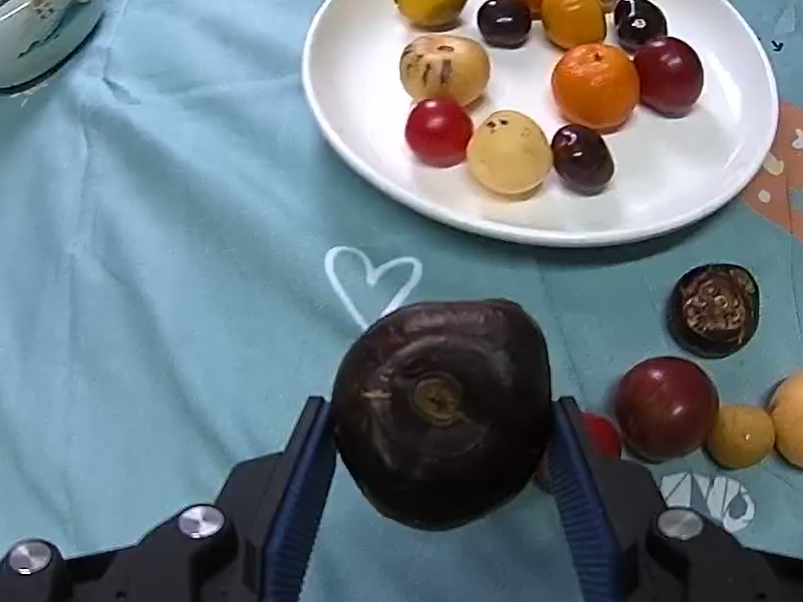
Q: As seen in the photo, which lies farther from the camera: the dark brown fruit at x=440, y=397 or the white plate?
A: the white plate
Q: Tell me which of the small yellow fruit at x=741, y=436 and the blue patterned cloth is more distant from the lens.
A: the blue patterned cloth
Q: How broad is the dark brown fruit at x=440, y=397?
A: 1.7 inches
